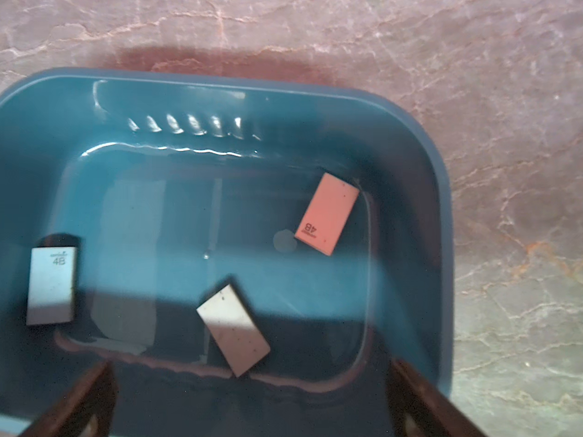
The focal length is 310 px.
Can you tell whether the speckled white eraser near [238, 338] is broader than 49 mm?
nope
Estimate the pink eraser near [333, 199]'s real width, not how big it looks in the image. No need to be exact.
around 25 mm
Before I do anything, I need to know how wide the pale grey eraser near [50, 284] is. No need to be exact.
around 27 mm
